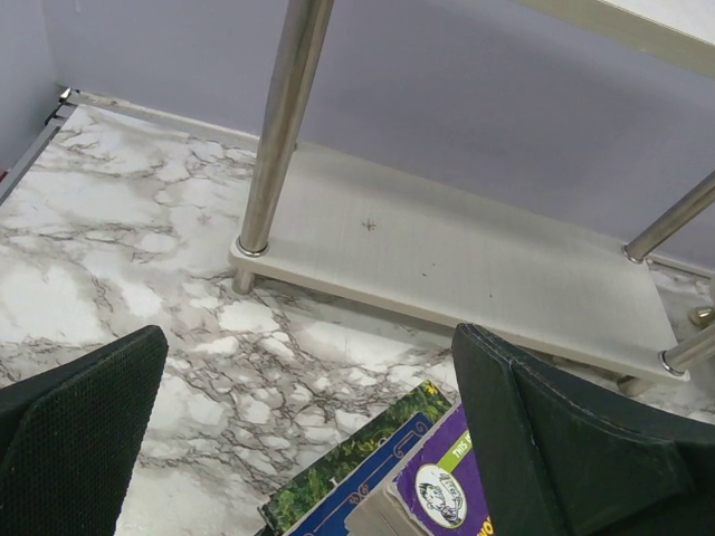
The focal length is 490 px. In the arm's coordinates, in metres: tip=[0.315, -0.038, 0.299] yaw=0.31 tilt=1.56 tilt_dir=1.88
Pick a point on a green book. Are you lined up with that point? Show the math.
Green book: pixel (289, 503)
Spot straight below the gripper: (217, 532)
Gap right in the picture ~ 0.026 m
Gap up in the picture ~ -0.010 m (measured in the arm's xy plane; from this camera angle, the point appears above the landing spot)
Picture right, in the arm's axes = (cos(yaw), sin(yaw)) = (cos(0.31), sin(0.31)) = (0.952, 0.305)
Picture up, in the arm's axes = (-sin(yaw), cos(yaw)) = (-0.305, 0.952)
Move = gap right * picture right + gap up * picture up = 0.026 * (0.952, 0.305) + (-0.010) * (-0.305, 0.952) = (0.028, -0.002) m
New position = tip + move = (0.315, -0.038) + (0.028, -0.002) = (0.343, -0.040) m
Length of the move = sqrt(0.028**2 + (-0.002)**2) = 0.028 m
Lined up (within 0.02 m)? 0.028 >= 0.02, so no
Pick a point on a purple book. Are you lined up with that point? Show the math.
Purple book: pixel (437, 485)
Spot straight below the gripper: (217, 532)
Gap right in the picture ~ 0.061 m
Gap up in the picture ~ -0.028 m (measured in the arm's xy plane; from this camera angle, the point appears above the landing spot)
Picture right, in the arm's axes = (cos(yaw), sin(yaw)) = (cos(0.31), sin(0.31)) = (0.952, 0.305)
Picture up, in the arm's axes = (-sin(yaw), cos(yaw)) = (-0.305, 0.952)
Move = gap right * picture right + gap up * picture up = 0.061 * (0.952, 0.305) + (-0.028) * (-0.305, 0.952) = (0.067, -0.008) m
New position = tip + move = (0.315, -0.038) + (0.067, -0.008) = (0.382, -0.046) m
Length of the move = sqrt(0.067**2 + (-0.008)**2) = 0.067 m
Lined up (within 0.02 m)? 0.067 >= 0.02, so no
